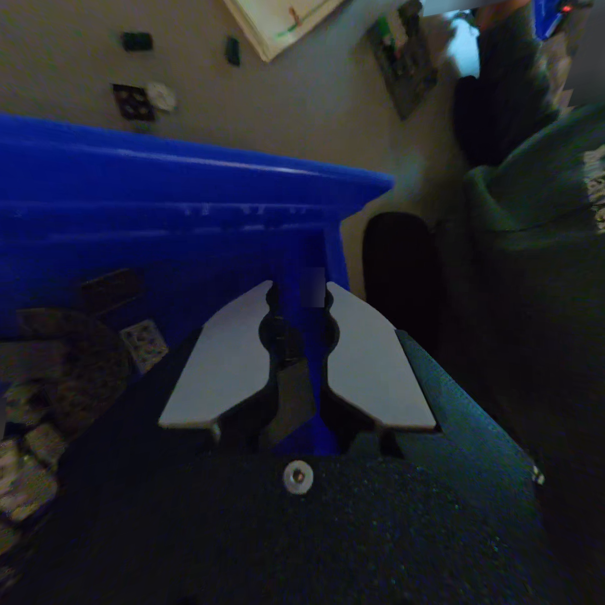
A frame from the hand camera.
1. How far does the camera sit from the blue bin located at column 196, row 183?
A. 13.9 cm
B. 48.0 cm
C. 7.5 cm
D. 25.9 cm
C.
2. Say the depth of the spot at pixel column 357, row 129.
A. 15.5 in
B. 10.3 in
B.
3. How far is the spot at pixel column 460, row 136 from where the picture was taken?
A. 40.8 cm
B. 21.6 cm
A.
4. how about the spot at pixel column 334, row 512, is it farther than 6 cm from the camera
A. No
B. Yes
A.
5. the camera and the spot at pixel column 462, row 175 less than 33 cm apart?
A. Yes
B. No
B.
